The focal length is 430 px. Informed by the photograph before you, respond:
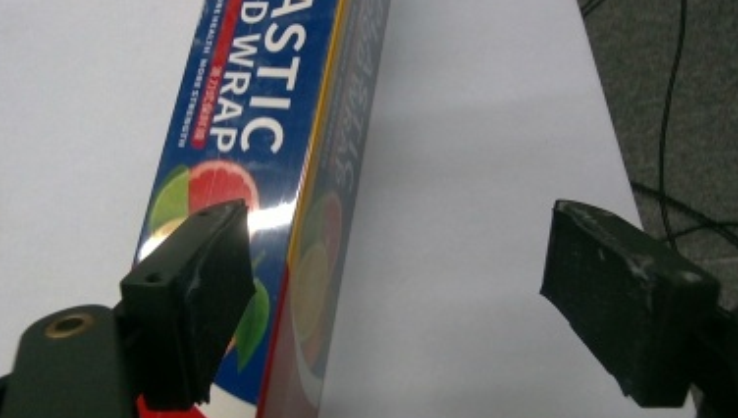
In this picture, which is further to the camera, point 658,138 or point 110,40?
point 658,138

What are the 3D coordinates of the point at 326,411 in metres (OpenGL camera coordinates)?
(-0.016, -0.077, -0.160)

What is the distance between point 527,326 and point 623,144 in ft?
2.598

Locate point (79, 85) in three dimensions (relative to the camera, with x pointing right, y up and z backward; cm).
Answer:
(-15.3, 6.5, -22.5)

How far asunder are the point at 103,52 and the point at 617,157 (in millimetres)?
253

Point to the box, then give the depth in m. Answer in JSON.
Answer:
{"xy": [263, 173], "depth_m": 0.129}

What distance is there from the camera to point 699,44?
0.807m

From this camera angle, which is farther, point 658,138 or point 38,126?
point 658,138

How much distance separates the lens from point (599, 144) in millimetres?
161

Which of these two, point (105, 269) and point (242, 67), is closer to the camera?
point (242, 67)

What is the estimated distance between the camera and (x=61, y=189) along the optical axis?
0.694ft

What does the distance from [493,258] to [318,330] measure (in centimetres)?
6.9

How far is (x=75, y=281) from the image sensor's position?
0.197 m

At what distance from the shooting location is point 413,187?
17.3 centimetres

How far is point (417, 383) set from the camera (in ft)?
0.508

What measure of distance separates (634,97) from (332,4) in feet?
2.840

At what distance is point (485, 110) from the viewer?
0.173 meters

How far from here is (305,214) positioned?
12.6 cm
